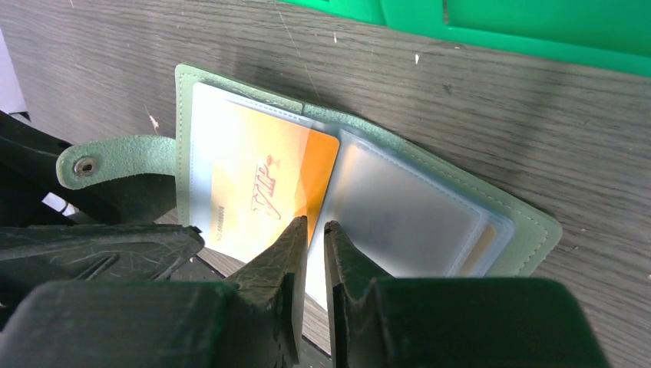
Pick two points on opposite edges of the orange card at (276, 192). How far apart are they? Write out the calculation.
True size ≈ 5.5 cm
Endpoints: (213, 174), (320, 206)
Size in the image = √((320 − 213)² + (206 − 174)²) = 112 px
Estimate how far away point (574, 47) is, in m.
0.061
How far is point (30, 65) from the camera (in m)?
0.362
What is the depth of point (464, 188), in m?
0.117
